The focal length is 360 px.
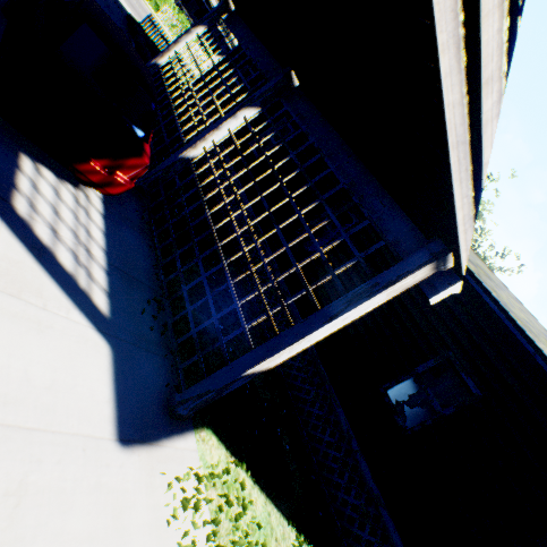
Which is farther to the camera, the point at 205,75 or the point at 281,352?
the point at 205,75

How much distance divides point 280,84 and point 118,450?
250 inches

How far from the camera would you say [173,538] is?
3.36 metres

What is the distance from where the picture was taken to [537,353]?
512cm

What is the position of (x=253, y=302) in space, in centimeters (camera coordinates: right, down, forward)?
(-52, 82, 971)

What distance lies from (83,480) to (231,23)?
1093cm

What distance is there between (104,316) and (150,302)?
38.2 inches

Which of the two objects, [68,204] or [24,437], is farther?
[68,204]

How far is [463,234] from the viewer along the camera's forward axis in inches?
127

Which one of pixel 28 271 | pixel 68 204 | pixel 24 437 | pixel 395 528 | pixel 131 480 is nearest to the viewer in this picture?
pixel 24 437

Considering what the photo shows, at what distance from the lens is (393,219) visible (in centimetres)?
467

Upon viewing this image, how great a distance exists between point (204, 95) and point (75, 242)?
569 inches

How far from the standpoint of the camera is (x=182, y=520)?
141 inches

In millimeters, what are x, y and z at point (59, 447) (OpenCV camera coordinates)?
(-1742, 1435, 2975)

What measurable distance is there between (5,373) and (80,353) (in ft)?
2.63

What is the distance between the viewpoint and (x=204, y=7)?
46967mm

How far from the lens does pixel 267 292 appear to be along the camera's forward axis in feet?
32.5

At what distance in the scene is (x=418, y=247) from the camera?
430cm

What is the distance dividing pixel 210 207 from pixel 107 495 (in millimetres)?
9480

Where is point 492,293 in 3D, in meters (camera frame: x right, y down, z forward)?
(3.61, 0.35, 5.76)

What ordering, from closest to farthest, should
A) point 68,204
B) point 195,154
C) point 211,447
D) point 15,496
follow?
1. point 15,496
2. point 211,447
3. point 68,204
4. point 195,154

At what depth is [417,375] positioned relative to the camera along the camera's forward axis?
6.97 metres
